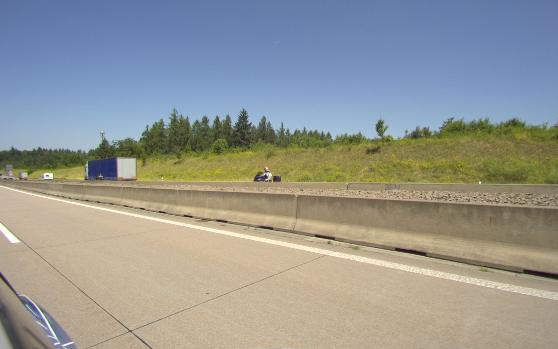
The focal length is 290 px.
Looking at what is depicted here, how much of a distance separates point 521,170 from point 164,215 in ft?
86.6

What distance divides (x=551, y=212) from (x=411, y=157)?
2866 centimetres

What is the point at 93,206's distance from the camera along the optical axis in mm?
15833

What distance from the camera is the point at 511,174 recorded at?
2296 centimetres

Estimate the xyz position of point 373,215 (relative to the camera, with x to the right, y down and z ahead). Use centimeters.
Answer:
(216, 88, 634)

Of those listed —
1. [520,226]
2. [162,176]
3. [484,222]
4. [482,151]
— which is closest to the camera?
[520,226]

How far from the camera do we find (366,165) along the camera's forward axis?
106ft

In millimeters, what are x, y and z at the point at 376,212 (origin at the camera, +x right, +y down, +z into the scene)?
(2195, 819, 6248)

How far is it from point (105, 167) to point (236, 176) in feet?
61.4

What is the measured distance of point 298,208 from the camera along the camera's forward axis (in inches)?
304

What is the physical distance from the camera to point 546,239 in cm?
442

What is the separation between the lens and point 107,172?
41.4 metres

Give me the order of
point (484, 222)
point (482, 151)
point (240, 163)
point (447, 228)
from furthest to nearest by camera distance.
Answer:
point (240, 163)
point (482, 151)
point (447, 228)
point (484, 222)

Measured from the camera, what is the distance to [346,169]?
34090 millimetres

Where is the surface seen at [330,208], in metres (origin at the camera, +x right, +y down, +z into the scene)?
(1.37, 0.83, 7.03)

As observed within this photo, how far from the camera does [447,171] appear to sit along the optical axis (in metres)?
26.7

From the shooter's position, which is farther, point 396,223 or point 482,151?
point 482,151

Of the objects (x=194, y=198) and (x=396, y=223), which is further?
(x=194, y=198)

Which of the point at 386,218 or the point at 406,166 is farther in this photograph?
the point at 406,166

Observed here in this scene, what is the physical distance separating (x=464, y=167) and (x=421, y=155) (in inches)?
203

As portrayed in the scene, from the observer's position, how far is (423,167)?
28.5m

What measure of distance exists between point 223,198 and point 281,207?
8.26ft

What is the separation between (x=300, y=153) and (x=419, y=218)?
3716cm
